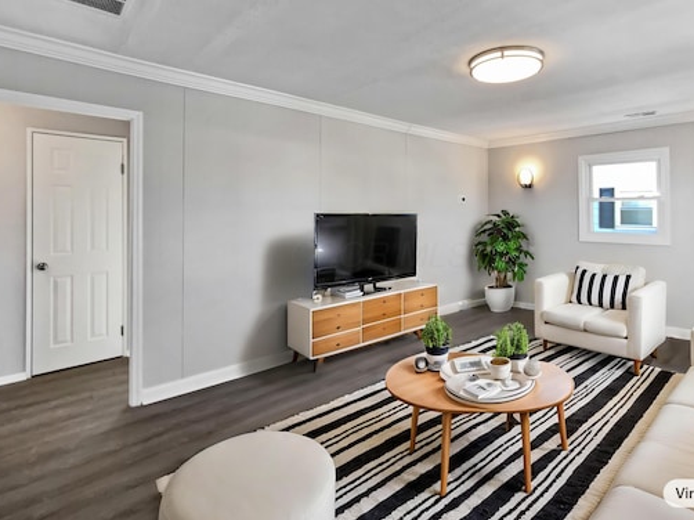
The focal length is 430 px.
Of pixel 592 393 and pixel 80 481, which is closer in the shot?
pixel 80 481

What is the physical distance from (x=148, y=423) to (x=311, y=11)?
2.78 m

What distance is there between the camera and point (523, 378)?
7.88 feet

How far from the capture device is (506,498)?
2.08 metres

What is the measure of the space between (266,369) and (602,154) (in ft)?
15.2

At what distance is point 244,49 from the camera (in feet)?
9.42

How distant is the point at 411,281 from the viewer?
16.5 ft

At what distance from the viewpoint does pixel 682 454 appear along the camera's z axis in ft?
5.54

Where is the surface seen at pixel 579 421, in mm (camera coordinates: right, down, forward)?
(1553, 1070, 2771)

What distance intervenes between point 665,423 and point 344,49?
9.09ft

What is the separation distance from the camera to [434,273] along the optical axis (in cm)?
566

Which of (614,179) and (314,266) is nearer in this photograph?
(314,266)

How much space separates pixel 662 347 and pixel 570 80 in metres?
2.87

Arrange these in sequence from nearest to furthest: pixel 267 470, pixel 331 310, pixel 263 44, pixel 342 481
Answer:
pixel 267 470, pixel 342 481, pixel 263 44, pixel 331 310

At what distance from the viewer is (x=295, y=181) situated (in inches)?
163

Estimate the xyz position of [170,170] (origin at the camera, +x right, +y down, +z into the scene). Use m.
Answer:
(-1.33, -0.68, 3.39)

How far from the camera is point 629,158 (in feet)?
15.8

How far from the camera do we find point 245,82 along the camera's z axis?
3.57 meters

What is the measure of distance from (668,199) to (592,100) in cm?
164

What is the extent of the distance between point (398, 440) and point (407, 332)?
80.9 inches

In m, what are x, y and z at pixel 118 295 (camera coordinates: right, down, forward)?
(-2.22, 0.34, 4.43)

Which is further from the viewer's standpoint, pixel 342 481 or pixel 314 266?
pixel 314 266

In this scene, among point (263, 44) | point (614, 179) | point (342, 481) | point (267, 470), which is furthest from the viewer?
point (614, 179)
